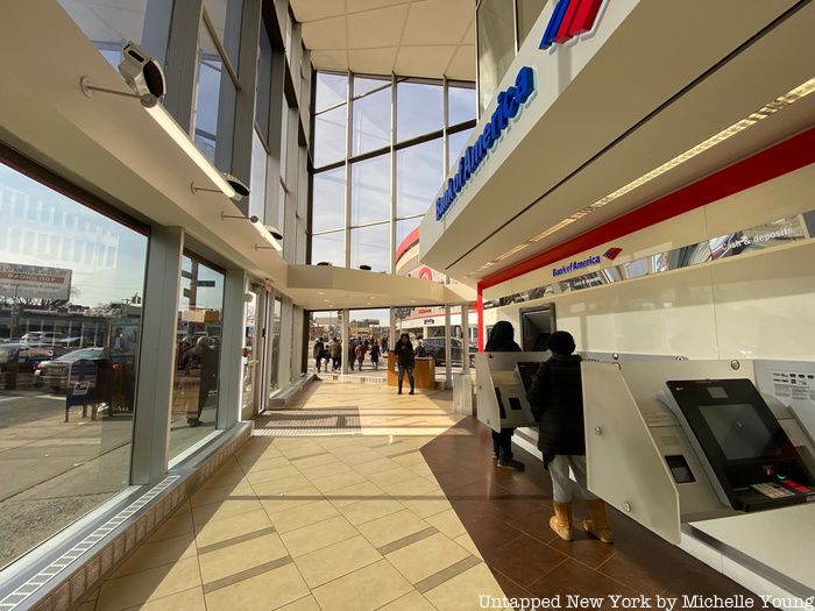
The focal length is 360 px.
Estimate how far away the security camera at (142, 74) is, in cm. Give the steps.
Edges: (123, 48), (162, 99)
True size: about 31.4 cm
Size in pixels = sqrt((162 - 123)^2 + (99 - 48)^2) = 64 px
Depth = focal length * true size / size in pixels = 360 * 31.4 / 64 = 176.6 cm
